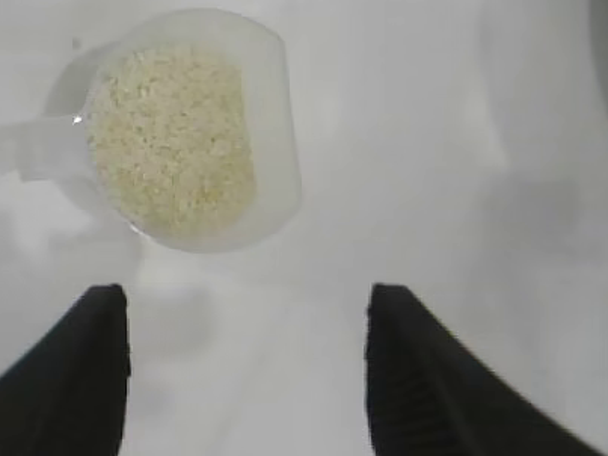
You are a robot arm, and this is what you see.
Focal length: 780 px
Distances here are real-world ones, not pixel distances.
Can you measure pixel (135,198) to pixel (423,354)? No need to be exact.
6 in
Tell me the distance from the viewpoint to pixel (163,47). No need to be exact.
9 in
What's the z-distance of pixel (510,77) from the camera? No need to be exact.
13 in
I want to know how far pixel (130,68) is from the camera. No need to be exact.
9 in
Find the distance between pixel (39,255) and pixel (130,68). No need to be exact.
3 in
